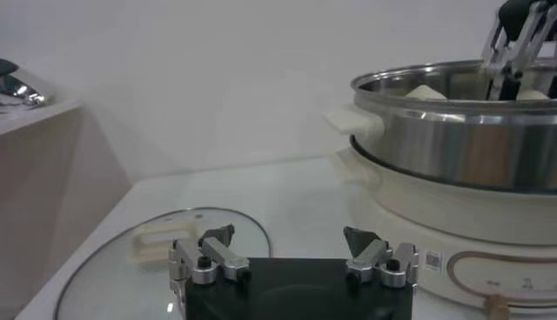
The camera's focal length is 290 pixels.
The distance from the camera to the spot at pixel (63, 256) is 0.812 meters.
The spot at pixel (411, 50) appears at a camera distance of 0.605 meters.
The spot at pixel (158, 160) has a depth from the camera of 0.705 meters.
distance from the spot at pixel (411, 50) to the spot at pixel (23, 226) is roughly 1.067 meters
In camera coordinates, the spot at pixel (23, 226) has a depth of 0.766 meters.
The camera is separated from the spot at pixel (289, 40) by 0.597 meters.
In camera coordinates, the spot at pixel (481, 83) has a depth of 0.415 meters.
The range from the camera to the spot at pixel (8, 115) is 0.513 meters.
